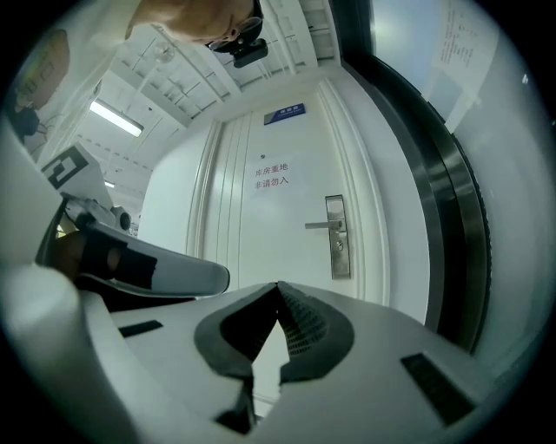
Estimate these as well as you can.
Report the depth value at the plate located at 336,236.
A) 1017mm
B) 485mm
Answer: B
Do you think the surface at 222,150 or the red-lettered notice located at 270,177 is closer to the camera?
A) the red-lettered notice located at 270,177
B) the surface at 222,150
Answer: A
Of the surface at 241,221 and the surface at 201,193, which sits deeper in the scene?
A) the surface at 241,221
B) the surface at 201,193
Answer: B
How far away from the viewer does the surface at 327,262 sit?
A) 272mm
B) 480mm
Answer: B
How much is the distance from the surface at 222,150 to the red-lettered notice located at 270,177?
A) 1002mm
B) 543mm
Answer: B
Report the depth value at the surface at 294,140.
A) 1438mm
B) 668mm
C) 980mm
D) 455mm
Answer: B
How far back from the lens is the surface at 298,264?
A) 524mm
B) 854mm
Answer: A
